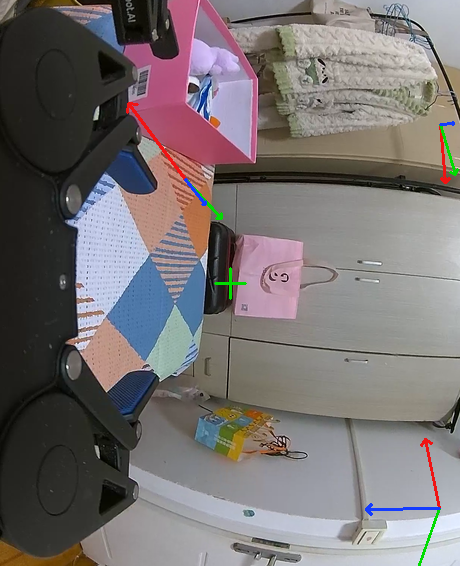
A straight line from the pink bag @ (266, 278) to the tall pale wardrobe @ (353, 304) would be 39.6cm long.
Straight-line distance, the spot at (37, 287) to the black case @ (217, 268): 101.4cm.
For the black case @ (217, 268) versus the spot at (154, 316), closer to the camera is the spot at (154, 316).
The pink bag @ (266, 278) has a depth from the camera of 109.7cm.
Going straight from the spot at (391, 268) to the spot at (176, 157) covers 98.5cm.
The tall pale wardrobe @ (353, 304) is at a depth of 111.3cm.
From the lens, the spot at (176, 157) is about 45.1cm away.
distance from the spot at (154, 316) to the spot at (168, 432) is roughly 82.2cm
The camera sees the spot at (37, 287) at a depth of 4.5cm.
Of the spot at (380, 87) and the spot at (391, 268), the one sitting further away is the spot at (391, 268).
